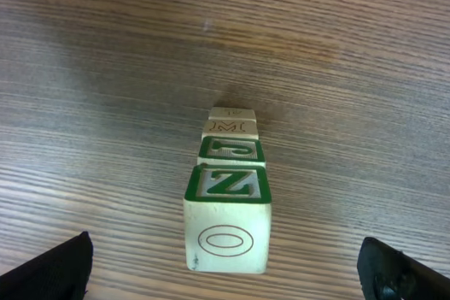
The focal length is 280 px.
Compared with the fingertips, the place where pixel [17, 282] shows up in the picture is lower.
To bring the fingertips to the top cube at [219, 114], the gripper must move 0 centimetres left, 2 centimetres up and 10 centimetres forward.
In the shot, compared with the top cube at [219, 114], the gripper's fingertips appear lower.
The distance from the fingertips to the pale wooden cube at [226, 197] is 2 centimetres.
